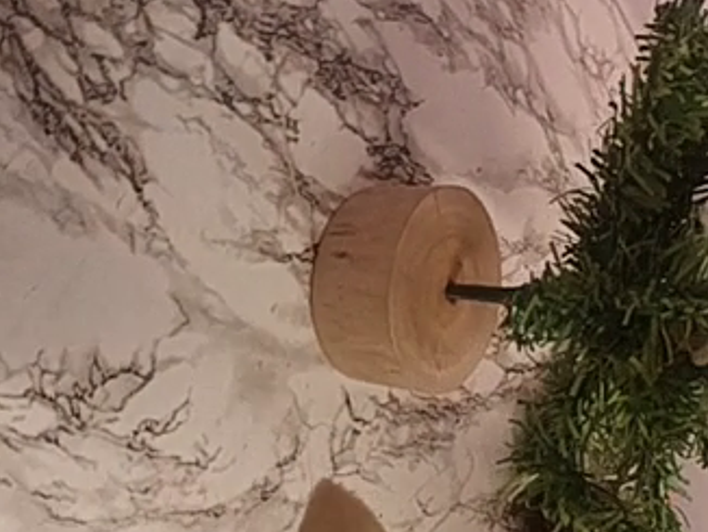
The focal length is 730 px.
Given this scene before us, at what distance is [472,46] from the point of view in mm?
468

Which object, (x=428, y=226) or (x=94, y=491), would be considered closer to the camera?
(x=94, y=491)

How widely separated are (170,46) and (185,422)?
6.35 inches

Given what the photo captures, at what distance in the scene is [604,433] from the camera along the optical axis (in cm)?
23.6

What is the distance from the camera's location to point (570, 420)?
0.261m

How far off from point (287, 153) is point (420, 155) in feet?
0.362

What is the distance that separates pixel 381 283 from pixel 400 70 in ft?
0.459

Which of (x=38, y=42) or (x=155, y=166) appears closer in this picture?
(x=38, y=42)

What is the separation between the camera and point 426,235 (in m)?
0.355

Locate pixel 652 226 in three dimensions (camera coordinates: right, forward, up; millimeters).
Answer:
(97, 225, 12)

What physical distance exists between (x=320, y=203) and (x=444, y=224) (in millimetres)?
63

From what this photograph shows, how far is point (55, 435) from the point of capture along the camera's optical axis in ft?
0.858

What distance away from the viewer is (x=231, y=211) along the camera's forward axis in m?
0.323

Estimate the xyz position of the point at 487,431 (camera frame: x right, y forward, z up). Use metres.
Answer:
(0.097, 0.519, -0.120)

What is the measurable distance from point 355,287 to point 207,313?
2.86 inches

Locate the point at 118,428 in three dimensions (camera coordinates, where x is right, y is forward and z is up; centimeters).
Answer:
(-9.6, 28.4, -6.7)

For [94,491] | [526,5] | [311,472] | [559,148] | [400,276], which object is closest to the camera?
[94,491]

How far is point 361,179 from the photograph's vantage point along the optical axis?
0.390 meters

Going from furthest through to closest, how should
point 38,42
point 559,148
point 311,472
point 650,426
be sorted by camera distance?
point 559,148, point 311,472, point 38,42, point 650,426

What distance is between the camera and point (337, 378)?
1.267ft

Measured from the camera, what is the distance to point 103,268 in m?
0.274

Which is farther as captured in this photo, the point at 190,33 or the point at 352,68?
the point at 352,68

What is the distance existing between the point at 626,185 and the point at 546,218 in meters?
0.345
